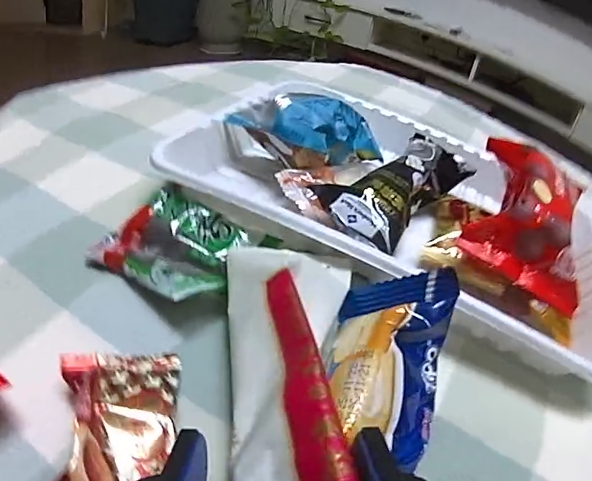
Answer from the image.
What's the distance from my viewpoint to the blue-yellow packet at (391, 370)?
roughly 13.3 centimeters
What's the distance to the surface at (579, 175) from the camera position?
roughly 44.1 centimeters
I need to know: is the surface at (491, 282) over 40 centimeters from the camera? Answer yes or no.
no
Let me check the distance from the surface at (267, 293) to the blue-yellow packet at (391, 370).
roughly 5.3 centimeters
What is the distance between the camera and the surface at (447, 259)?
roughly 23.0 centimeters
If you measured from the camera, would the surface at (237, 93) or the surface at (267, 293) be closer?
the surface at (267, 293)
